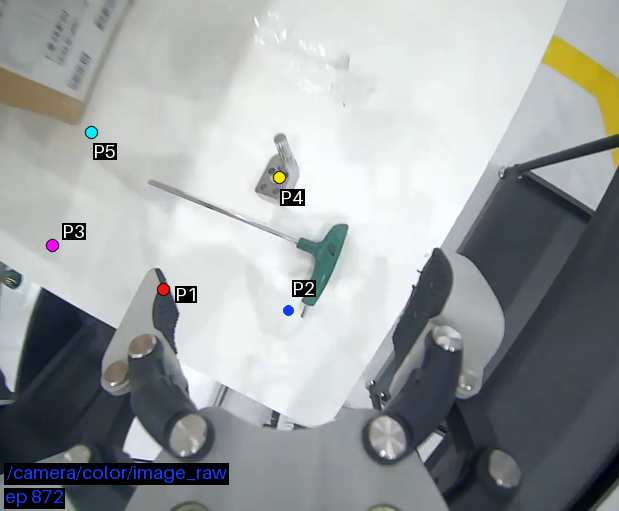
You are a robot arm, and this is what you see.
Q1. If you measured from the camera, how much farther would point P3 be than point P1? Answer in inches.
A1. ~6.0 inches.

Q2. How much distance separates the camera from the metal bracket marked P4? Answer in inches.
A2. ~8.3 inches.

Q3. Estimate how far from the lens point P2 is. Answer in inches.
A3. ~9.8 inches.

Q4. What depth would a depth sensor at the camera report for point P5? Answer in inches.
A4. ~9.1 inches.

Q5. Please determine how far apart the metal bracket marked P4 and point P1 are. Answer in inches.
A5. ~5.5 inches.

